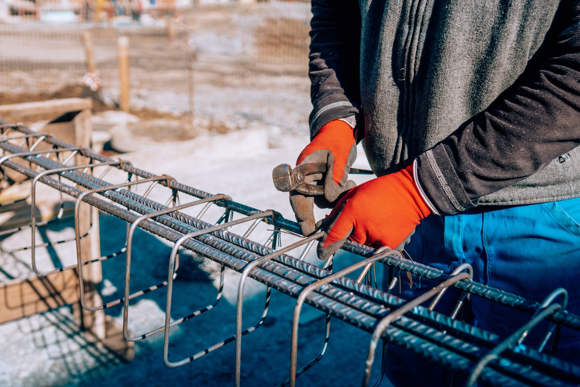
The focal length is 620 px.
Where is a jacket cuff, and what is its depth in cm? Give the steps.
Location: (441, 182)
Opposite edges: (425, 152), (458, 211)
Size in the image = sqrt((458 - 425)**2 + (211 - 152)**2) = 68 px
Real size ~ 9.7 cm
Distance from the camera = focal length * real size / size in the image = 620 * 9.7 / 68 = 88.4 cm
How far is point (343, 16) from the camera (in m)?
1.19
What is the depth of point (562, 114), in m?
0.82
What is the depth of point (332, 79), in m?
1.16
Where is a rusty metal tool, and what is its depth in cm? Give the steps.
Location: (300, 175)
Opposite edges: (273, 180), (372, 172)
Size in the image = sqrt((372 - 273)**2 + (180 - 172)**2) = 99 px
Real size ~ 14.0 cm
Distance from the camera = focal length * real size / size in the image = 620 * 14.0 / 99 = 87.7 cm
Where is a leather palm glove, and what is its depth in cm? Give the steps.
Location: (375, 214)
Opposite edges: (318, 244), (419, 193)
Size in the image = sqrt((419 - 318)**2 + (244 - 193)**2) = 113 px
Real size ~ 16.0 cm
Distance from the camera = focal length * real size / size in the image = 620 * 16.0 / 113 = 87.8 cm
